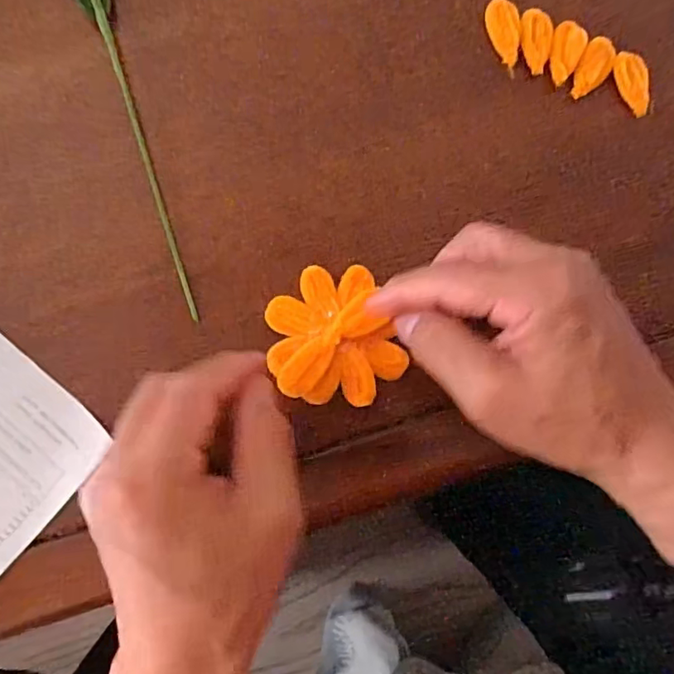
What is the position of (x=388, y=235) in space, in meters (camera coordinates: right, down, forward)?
(0.030, -0.060, 0.323)

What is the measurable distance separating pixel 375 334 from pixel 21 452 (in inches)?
8.06

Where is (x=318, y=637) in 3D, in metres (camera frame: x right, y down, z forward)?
(-0.025, 0.409, 0.744)

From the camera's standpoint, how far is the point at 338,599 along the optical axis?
2.429 feet

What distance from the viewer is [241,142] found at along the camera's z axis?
32.4 cm

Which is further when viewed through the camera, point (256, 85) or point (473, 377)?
point (256, 85)

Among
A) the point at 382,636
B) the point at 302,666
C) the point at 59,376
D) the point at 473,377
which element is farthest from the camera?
the point at 302,666

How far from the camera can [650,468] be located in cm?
22.2

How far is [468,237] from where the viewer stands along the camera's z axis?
260mm

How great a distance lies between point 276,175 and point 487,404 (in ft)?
0.601

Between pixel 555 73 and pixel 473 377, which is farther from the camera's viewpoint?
pixel 555 73

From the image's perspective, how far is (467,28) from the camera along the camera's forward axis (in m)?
0.333

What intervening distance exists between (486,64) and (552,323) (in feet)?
0.645

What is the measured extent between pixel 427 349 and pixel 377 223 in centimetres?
10.4

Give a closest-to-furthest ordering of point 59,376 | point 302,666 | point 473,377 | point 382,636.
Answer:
1. point 473,377
2. point 59,376
3. point 382,636
4. point 302,666

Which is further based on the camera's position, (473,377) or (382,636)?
(382,636)

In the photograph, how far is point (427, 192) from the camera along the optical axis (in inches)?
12.75

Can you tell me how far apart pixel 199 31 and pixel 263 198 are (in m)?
0.108

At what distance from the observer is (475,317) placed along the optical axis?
236 mm

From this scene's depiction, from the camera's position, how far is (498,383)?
0.747ft

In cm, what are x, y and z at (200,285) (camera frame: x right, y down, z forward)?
(-7.8, -3.0, 31.3)

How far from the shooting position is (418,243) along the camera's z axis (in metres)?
0.322
